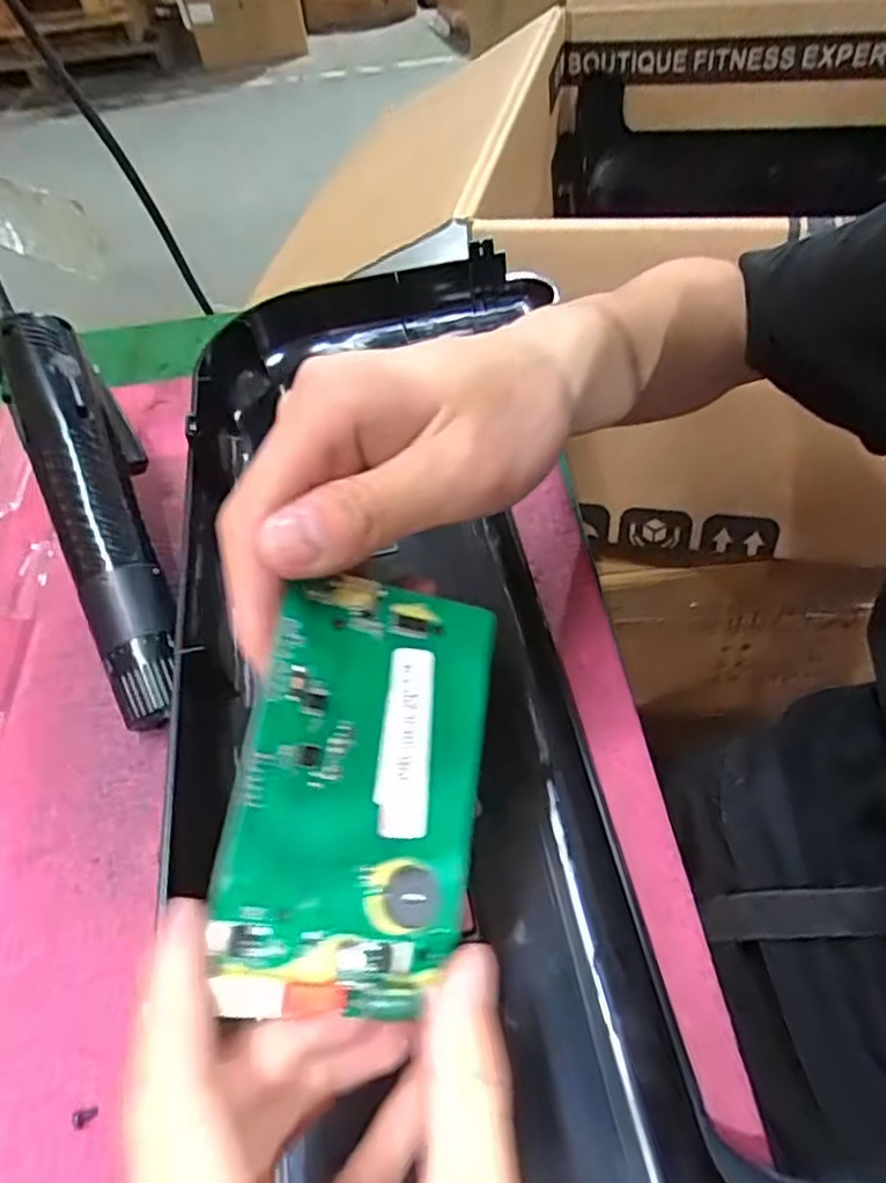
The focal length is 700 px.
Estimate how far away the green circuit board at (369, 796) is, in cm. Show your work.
Edge pixels: (369, 578), (321, 1012)
Physical span ≈ 11.2 cm
Apparent span = √((369 - 321)² + (1012 - 578)²) = 437 px
Distance from the camera = focal length × physical span / apparent span = 700 × 11.2 / 437 = 17.9 cm
